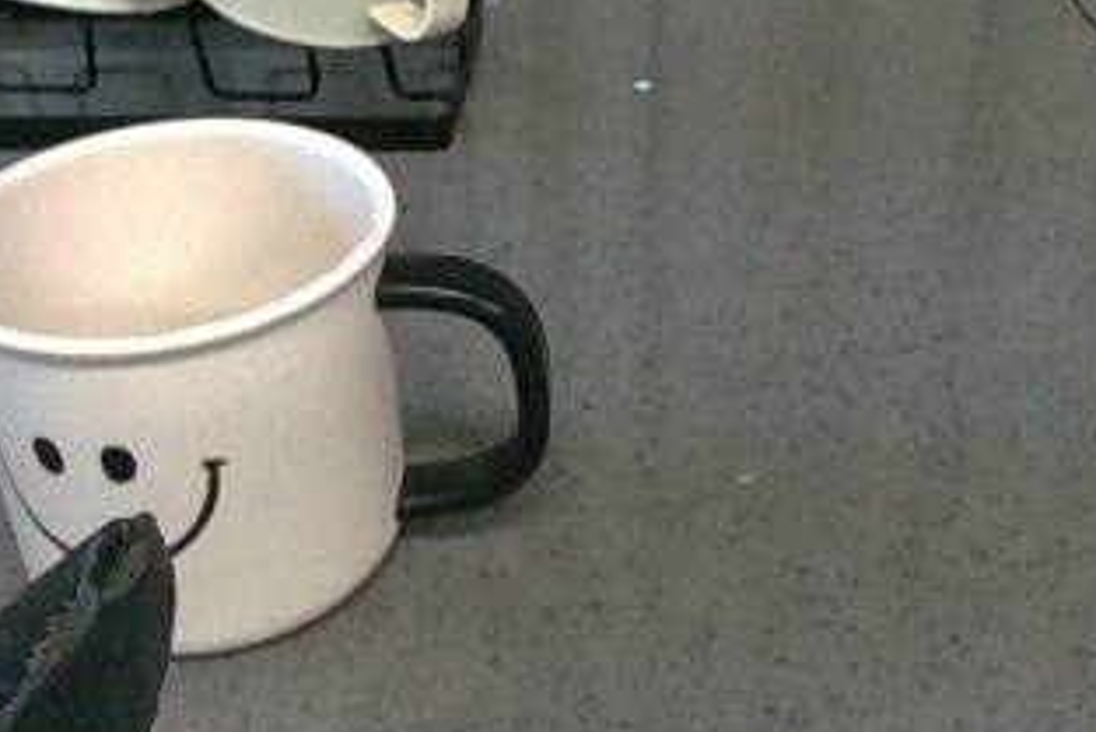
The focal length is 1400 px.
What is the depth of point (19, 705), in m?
0.078
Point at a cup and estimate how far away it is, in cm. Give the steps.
Position in the image: (162, 292)
Endpoints: (163, 122), (341, 602)
Size in the image = √((341 - 163)² + (602 - 122)²) = 512 px
Physical size ≈ 11.9 cm
Distance = focal length · physical size / size in the image = 1400 · 11.9 / 512 = 32.5 cm
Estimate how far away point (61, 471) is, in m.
0.272
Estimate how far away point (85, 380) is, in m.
0.259
